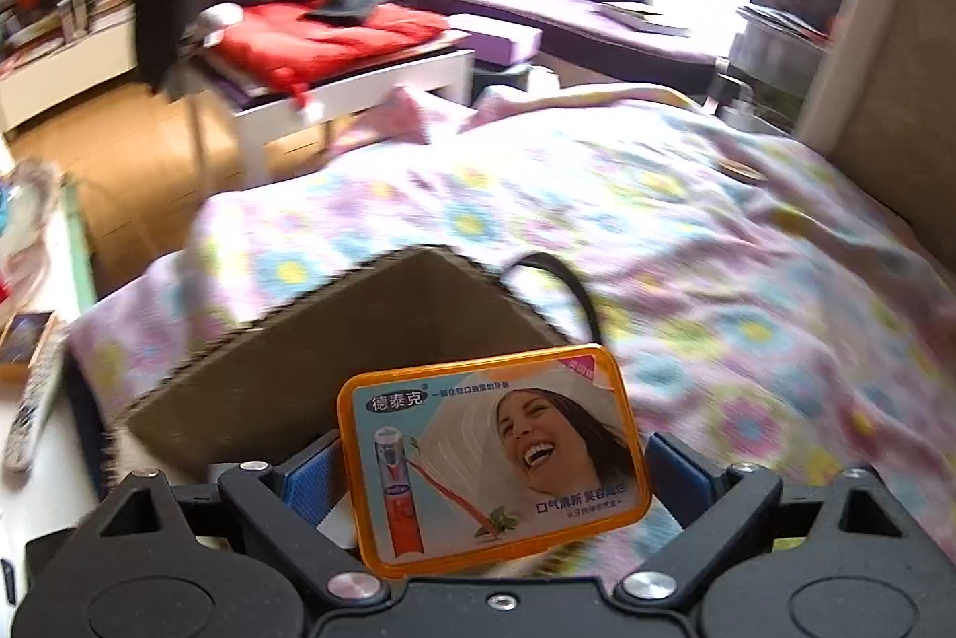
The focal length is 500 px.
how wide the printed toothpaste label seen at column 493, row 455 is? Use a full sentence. Edge to edge, the printed toothpaste label seen at column 493, row 455 spans 1.9 inches.
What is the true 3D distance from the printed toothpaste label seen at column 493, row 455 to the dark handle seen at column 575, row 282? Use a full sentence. The vector from the printed toothpaste label seen at column 493, row 455 to the dark handle seen at column 575, row 282 has a length of 4.7 inches.
